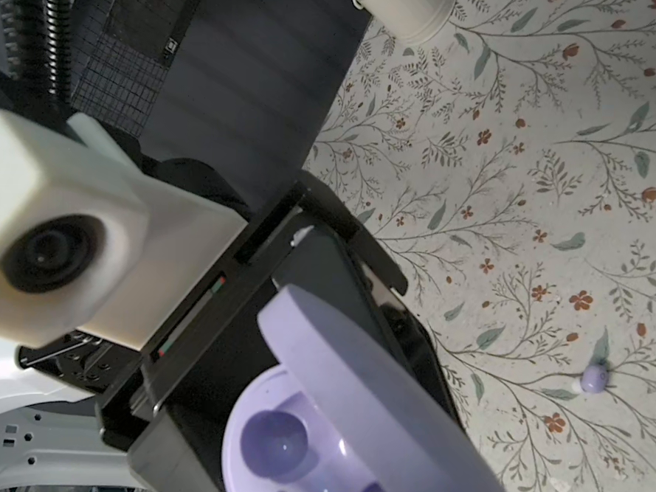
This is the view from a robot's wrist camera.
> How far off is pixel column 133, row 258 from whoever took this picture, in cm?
About 10.2 cm from the camera.
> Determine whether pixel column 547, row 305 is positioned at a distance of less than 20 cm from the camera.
Nope
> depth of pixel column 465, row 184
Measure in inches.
Estimated at 21.3 in.
